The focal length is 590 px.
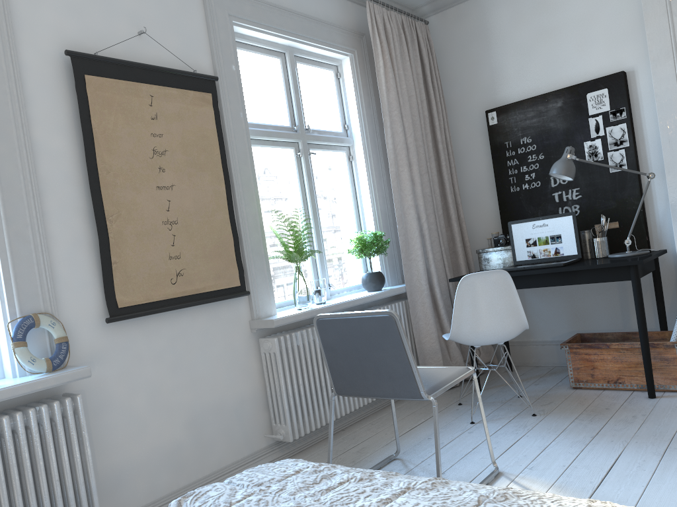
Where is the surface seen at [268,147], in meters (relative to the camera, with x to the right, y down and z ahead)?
(-0.41, -0.69, 3.45)

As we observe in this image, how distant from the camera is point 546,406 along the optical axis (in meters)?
3.32

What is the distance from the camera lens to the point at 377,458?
290 cm

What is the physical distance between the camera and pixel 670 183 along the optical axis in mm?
3504

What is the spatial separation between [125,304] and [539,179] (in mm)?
2920

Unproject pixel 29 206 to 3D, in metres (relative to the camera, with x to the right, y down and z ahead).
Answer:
(-1.18, -0.22, 2.24)

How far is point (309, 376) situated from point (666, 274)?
237 centimetres

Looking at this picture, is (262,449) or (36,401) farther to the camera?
(262,449)

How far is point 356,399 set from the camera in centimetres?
344

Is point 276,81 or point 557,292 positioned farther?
point 557,292

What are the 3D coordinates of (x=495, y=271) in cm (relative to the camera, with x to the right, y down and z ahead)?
(83, 4, 309)

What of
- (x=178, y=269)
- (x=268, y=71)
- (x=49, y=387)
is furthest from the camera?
(x=268, y=71)

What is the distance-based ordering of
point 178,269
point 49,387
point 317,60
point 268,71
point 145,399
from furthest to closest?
point 317,60
point 268,71
point 178,269
point 145,399
point 49,387

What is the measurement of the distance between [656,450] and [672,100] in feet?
6.89

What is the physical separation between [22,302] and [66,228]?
347mm

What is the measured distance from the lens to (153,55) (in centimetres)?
277

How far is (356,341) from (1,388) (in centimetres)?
125

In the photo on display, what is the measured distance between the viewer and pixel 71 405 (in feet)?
7.10

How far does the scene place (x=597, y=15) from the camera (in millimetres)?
3812

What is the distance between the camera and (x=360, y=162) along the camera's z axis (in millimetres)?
4023

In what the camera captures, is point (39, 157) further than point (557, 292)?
No

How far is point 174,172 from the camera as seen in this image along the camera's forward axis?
2745mm

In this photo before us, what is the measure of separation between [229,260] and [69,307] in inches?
32.7
